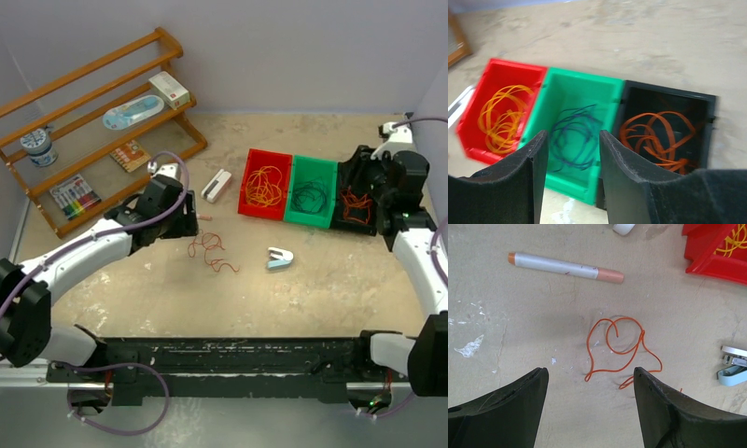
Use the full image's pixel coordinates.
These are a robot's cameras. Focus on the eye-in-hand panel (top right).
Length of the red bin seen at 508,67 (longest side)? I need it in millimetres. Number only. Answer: 182
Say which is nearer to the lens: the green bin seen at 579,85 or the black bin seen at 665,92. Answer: black bin
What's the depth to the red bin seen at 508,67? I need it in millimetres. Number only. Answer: 360
